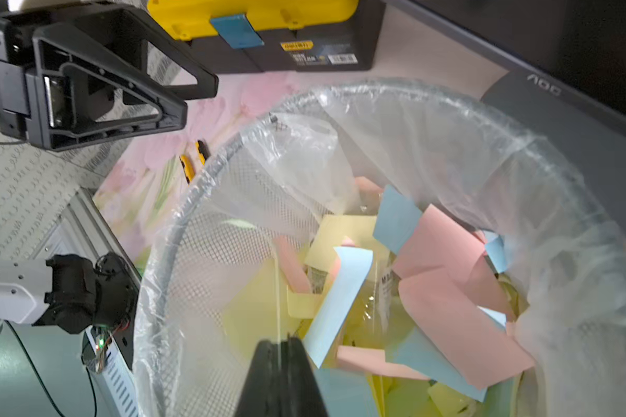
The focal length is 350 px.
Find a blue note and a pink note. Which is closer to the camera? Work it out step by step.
Blue note: pixel (400, 214), depth: about 28.8 cm
Pink note: pixel (487, 356), depth: about 21.4 cm
Depths: 21.4 < 28.8
Closer to the camera: pink note
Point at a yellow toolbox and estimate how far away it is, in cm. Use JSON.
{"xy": [261, 12], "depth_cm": 47.1}
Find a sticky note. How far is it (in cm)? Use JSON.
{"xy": [355, 258], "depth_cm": 25.4}
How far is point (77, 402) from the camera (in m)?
0.569
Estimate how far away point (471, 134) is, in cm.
17.5
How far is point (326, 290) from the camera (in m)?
0.287
